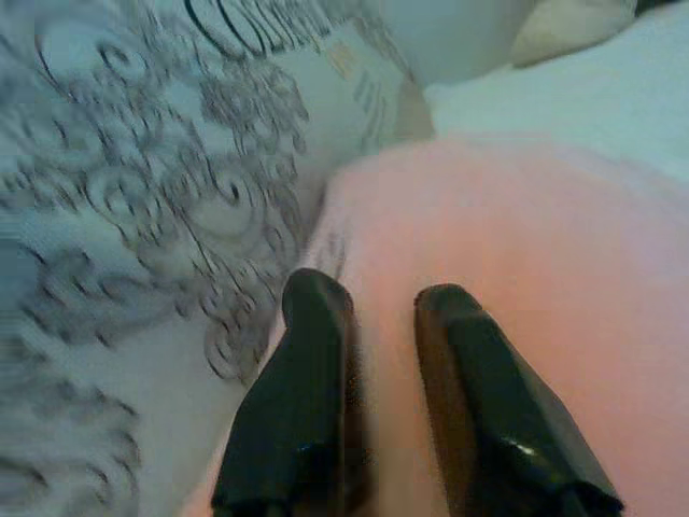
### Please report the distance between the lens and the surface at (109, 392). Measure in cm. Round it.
Around 15 centimetres.

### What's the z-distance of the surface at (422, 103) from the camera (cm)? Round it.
About 79 centimetres.

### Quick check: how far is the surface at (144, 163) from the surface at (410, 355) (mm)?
161 millimetres

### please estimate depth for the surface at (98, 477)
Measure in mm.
Its depth is about 132 millimetres.

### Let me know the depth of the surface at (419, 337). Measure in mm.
Maybe 93 millimetres.

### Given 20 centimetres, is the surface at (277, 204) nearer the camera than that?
No

